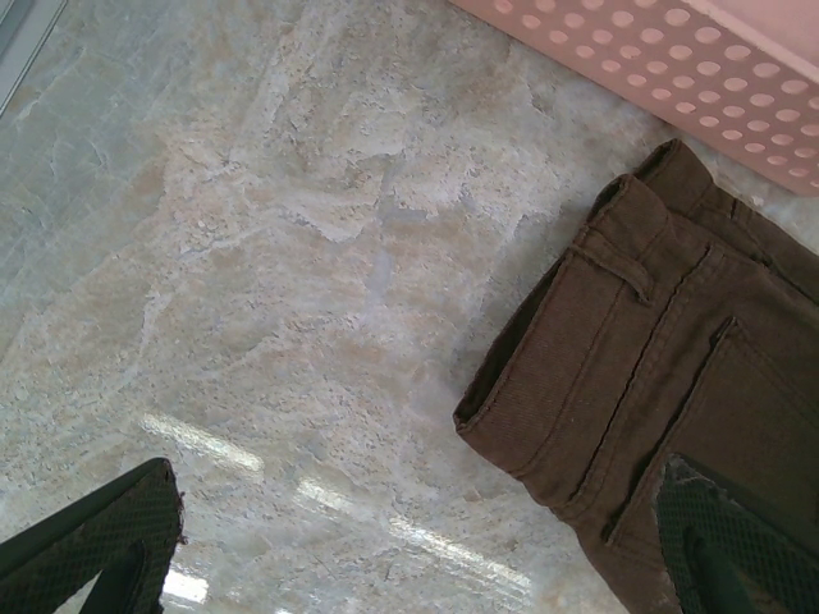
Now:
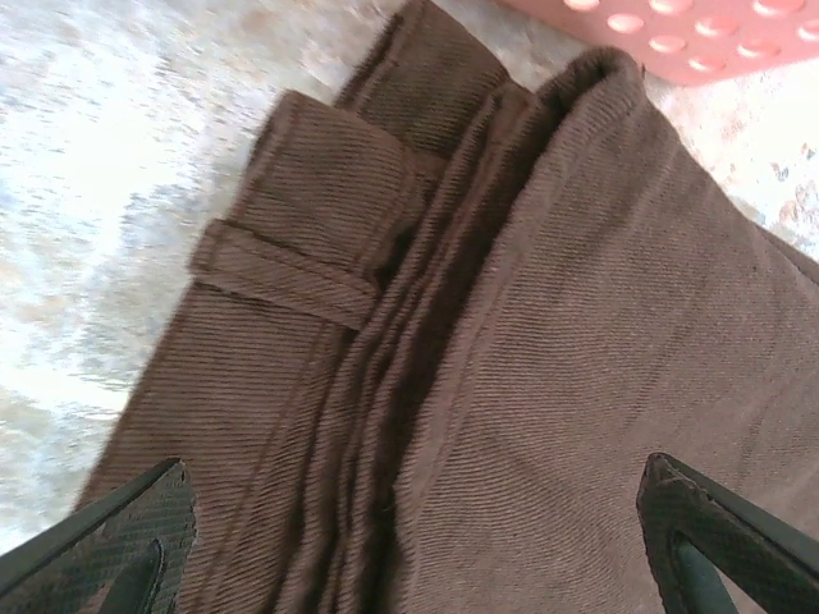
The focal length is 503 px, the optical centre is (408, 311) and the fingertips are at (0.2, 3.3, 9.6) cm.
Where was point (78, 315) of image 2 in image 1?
[488, 269]
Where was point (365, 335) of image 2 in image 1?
[639, 293]
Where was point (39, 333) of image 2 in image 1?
[471, 274]
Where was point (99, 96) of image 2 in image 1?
[519, 169]
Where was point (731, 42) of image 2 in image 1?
out of view
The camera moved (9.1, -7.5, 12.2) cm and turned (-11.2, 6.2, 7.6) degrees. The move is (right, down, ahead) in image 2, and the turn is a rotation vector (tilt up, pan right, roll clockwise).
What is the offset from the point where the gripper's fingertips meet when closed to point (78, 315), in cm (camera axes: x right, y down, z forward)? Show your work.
Match in image 1: (488, 269)
Lens distortion: small
With the camera's turn undone = (488, 269) rotated by (11.2, -6.2, -7.6) degrees = (422, 161)
Shift in x = 422 − 78 = 344 px
Pixels from centre = 422 − 408 = 14 px
Depth = (focal length × move right − pixels from centre × move ahead) / shift = (503 × 9.1 − 14 × 12.2) / 344 = (4577.3 − 170.8) / 344 = 4406.5 / 344 = 12.8 cm
Right of the camera = (x − centre x) × depth / focal length = (78 − 408) × 12.8 / 503 = -8.4 cm
Down from the camera = (y − centre y) × depth / focal length = (315 − 311) × 12.8 / 503 = 0.1 cm
From the fingertips = (right, down, depth) − fingertips = (-8.4, 0.1, 12.8) − (0.2, 3.3, 9.6) = (-8.6, -3.2, 3.2) cm
Would the fingertips close on that exact spot? no
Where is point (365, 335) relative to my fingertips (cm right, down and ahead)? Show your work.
Match in image 1: (639, 293)
Lens distortion: small
With the camera's turn undone = (639, 293) rotated by (11.2, -6.2, -7.6) degrees = (571, 169)
Shift in x = 571 − 365 = 206 px
Pixels from centre = 571 − 408 = 163 px
Depth = (focal length × move right − pixels from centre × move ahead) / shift = (503 × 9.1 − 163 × 12.2) / 206 = (4577.3 − 1988.6) / 206 = 2588.7 / 206 = 12.6 cm
Right of the camera = (x − centre x) × depth / focal length = (365 − 408) × 12.6 / 503 = -1.1 cm
Down from the camera = (y − centre y) × depth / focal length = (335 − 311) × 12.6 / 503 = 0.6 cm
From the fingertips = (right, down, depth) − fingertips = (-1.1, 0.6, 12.6) − (0.2, 3.3, 9.6) = (-1.3, -2.7, 3.0) cm
Would the fingertips close on that exact spot? no
